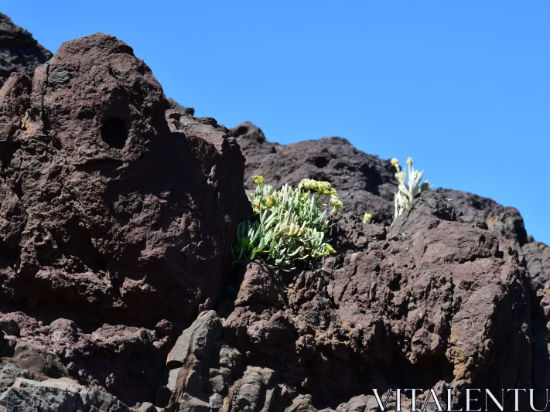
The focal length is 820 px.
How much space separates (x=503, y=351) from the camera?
7746mm

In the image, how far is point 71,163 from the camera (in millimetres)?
7078

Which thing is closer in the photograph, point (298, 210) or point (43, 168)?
point (43, 168)

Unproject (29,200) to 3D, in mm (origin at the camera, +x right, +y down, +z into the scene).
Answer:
(-2110, -47, 7063)

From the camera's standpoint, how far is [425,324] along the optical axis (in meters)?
7.57

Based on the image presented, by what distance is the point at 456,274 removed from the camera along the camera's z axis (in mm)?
7962

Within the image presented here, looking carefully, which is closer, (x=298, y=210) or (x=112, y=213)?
(x=112, y=213)

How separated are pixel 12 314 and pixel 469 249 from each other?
4.38m

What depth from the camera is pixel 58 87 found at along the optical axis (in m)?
7.29

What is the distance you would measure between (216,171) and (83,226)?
1.56 metres

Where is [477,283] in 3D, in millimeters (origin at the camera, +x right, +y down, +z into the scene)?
(1923, 734, 7818)

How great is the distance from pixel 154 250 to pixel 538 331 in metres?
4.40

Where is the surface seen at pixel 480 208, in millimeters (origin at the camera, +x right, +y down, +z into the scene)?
(3582, 40, 14346)

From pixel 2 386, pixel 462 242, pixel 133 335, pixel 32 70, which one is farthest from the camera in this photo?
pixel 32 70

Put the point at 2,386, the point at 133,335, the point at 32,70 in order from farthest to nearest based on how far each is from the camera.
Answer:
the point at 32,70, the point at 133,335, the point at 2,386

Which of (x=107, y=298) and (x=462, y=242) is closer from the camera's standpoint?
(x=107, y=298)

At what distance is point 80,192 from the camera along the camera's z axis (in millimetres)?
7020

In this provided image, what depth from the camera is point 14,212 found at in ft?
23.0

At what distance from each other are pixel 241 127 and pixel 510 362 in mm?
7576

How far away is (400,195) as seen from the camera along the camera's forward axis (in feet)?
38.3

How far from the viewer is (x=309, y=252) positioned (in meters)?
8.45

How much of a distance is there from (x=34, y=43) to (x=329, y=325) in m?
6.20

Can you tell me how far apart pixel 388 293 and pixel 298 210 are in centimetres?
164
